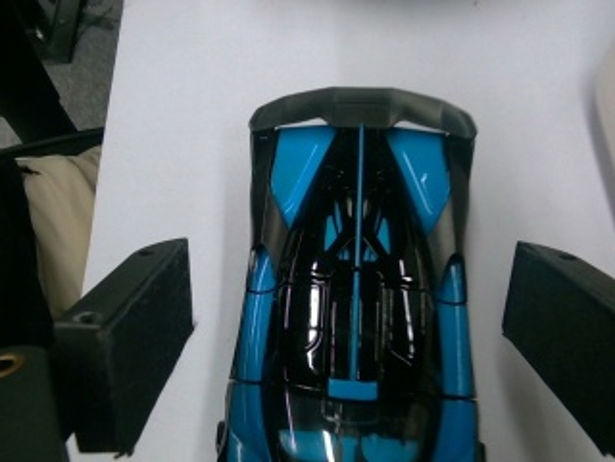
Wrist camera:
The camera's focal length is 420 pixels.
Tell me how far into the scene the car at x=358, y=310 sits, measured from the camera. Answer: Looking through the camera, the car at x=358, y=310 is about 11cm away.
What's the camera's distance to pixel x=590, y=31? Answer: The camera depth at pixel x=590, y=31 is 18cm.
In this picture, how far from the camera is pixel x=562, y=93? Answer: The z-distance from the camera to pixel x=562, y=93 is 16cm.
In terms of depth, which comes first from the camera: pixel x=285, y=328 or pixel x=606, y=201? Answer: Comparing pixel x=285, y=328 and pixel x=606, y=201, the smaller distance from the camera belongs to pixel x=285, y=328.
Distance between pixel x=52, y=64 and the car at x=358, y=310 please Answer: The straight-line distance between pixel x=52, y=64 and the car at x=358, y=310 is 127cm.
